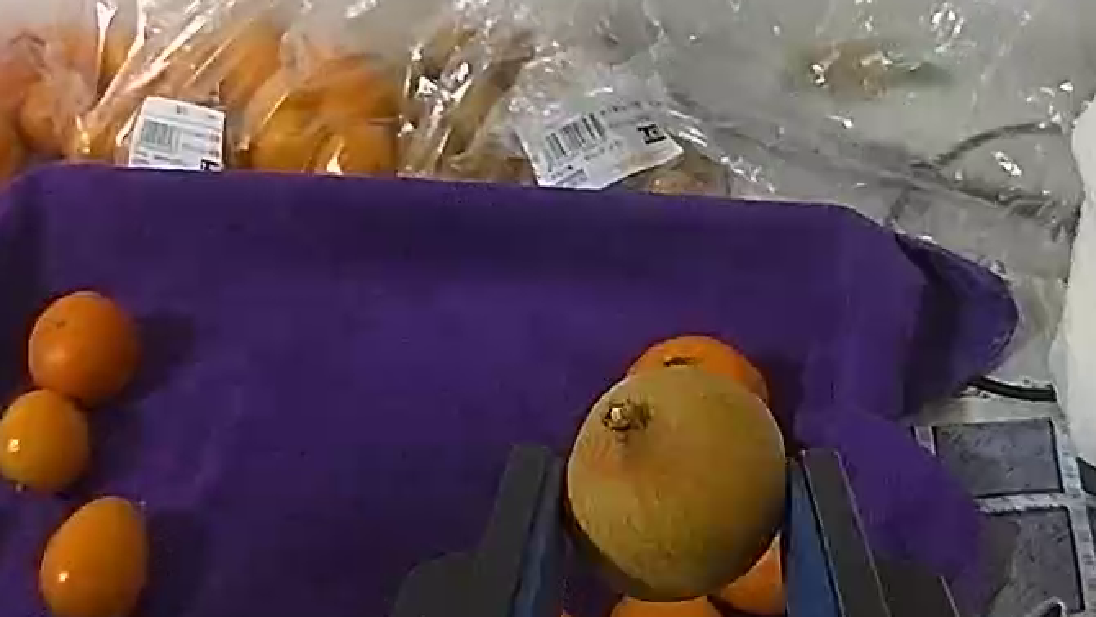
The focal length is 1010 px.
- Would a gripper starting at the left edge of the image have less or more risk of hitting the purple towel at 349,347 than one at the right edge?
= more
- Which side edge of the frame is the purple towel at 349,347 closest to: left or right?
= left
